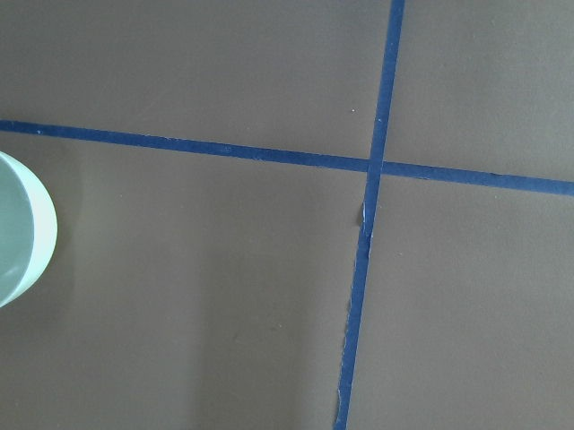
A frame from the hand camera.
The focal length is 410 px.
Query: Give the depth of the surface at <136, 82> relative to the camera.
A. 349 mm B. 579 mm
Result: A. 349 mm
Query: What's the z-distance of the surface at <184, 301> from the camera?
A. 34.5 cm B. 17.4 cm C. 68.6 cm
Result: A. 34.5 cm
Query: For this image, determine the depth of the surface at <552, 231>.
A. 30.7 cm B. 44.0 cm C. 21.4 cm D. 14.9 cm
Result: A. 30.7 cm
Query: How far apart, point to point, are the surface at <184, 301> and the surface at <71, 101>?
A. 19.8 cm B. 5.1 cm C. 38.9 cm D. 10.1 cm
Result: A. 19.8 cm
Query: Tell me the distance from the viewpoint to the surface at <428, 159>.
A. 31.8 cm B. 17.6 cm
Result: A. 31.8 cm
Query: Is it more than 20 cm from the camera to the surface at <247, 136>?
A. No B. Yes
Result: B. Yes
